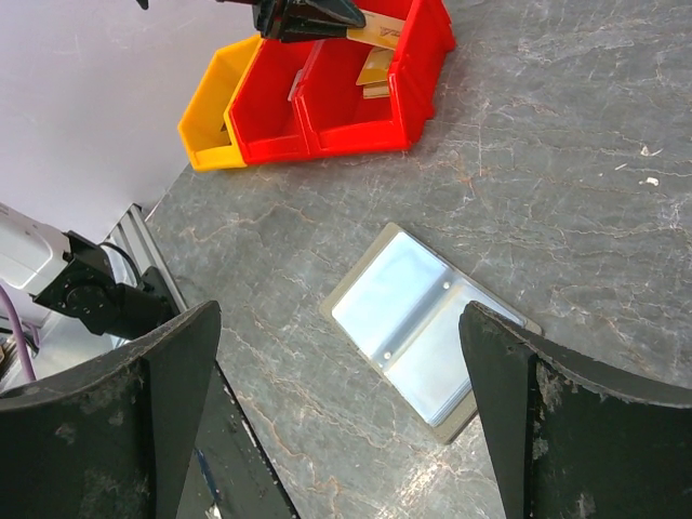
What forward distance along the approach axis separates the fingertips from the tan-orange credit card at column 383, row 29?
37.1 cm

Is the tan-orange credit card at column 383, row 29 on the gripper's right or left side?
Right

